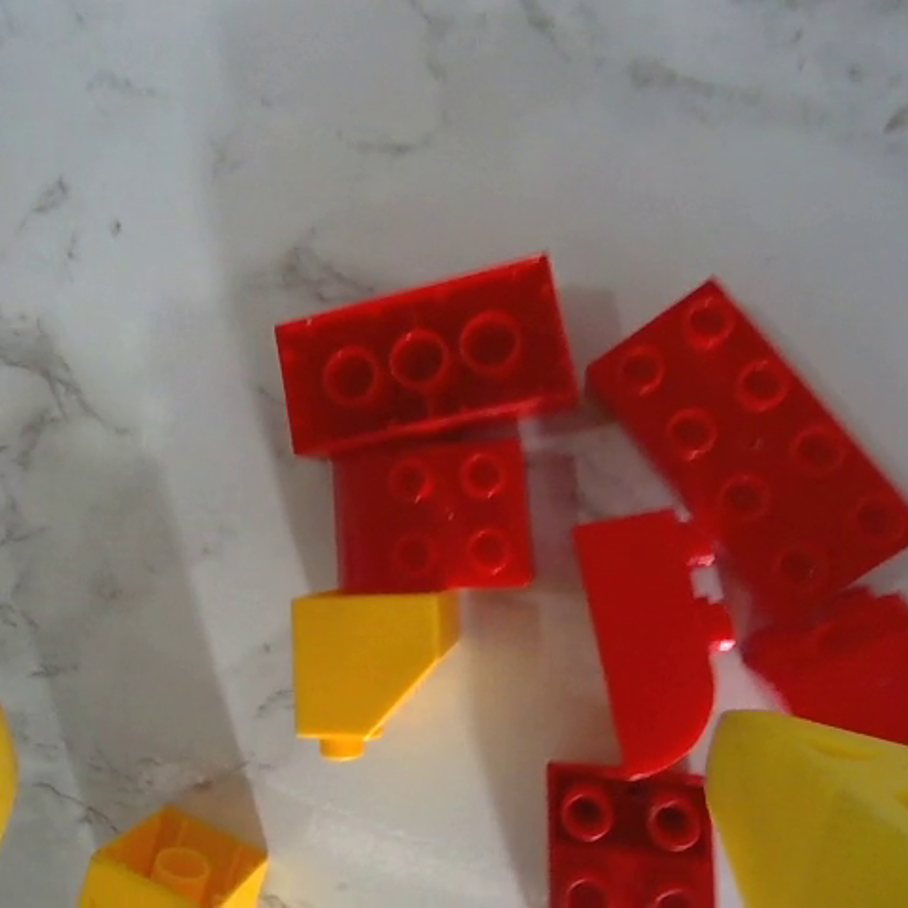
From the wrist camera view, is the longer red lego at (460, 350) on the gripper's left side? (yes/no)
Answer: no
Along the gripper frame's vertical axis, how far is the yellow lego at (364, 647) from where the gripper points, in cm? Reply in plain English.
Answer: In the gripper's own frame, the vertical correction needed to align with the yellow lego at (364, 647) is 3 centimeters down.
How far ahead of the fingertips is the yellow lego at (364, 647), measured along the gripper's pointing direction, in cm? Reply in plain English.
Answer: Projected onto the approach axis, the distance from the fingertips to the yellow lego at (364, 647) comes to 5 centimeters.
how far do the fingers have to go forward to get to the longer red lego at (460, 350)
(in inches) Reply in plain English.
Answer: The remaining forward travel before the fingers are even with the longer red lego at (460, 350) is 3 inches.
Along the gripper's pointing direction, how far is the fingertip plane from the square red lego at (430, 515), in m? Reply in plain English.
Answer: The square red lego at (430, 515) lies ahead of the gripper tips, along the gripper axis, by 0.07 meters.
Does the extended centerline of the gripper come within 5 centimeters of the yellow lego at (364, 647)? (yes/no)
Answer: yes
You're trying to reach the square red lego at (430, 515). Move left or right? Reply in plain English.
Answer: The side of the gripper that the square red lego at (430, 515) is on is the right.
